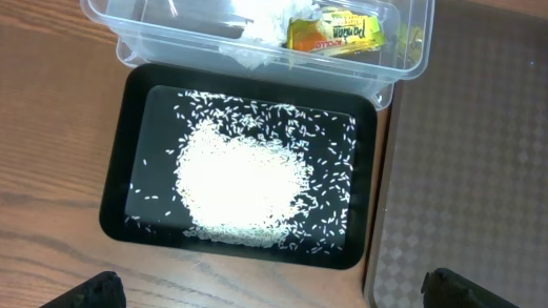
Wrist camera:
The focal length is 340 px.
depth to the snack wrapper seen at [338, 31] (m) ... 0.408
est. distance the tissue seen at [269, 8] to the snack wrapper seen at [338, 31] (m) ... 0.085
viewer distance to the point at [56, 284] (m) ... 0.358
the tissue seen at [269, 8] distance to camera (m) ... 0.387
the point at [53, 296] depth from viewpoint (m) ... 0.356
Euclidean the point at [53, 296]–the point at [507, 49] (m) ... 0.614
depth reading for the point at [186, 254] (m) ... 0.373
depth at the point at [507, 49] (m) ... 0.441
